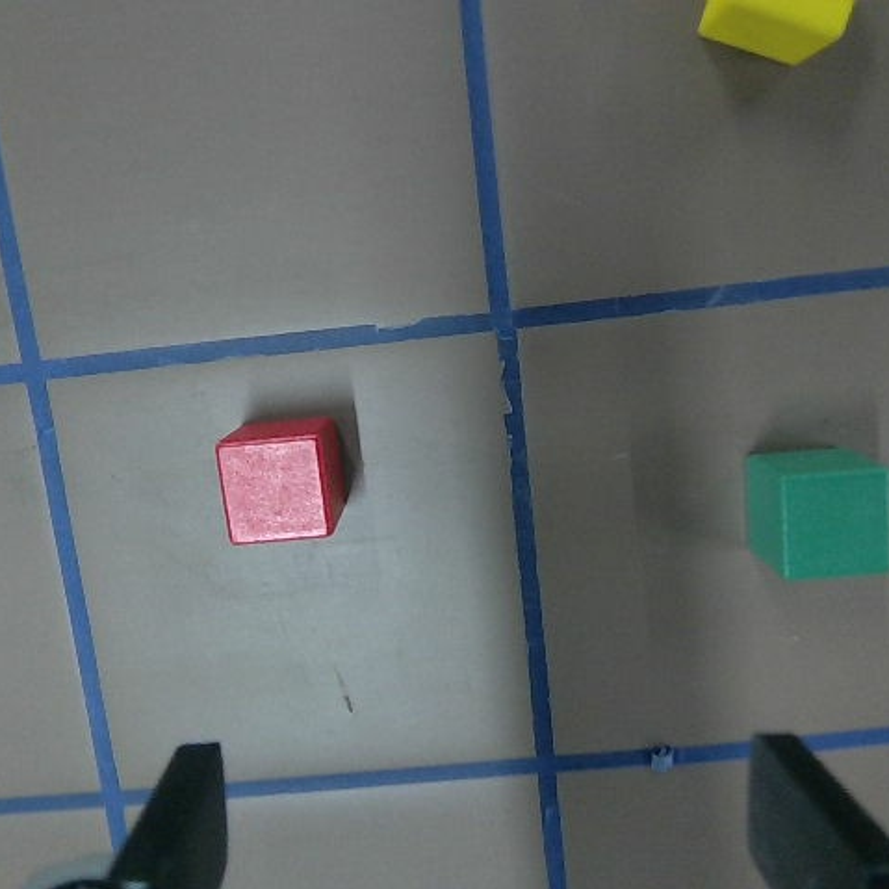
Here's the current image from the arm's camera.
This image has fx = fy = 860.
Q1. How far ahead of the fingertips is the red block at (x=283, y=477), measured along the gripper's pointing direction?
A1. The red block at (x=283, y=477) is 9.2 in ahead.

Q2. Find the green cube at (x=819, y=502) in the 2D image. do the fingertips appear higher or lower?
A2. The fingertips are lower in the 2D image.

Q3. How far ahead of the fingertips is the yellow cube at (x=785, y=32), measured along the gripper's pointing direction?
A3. The yellow cube at (x=785, y=32) is 8.9 in ahead.

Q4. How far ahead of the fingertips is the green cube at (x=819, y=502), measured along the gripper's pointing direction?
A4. The green cube at (x=819, y=502) is 9.1 in ahead.

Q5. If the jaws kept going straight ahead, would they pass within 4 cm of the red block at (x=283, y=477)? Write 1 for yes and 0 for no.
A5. 0

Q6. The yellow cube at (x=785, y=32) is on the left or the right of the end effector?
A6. Right!

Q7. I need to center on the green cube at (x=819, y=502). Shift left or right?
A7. Easy: right.

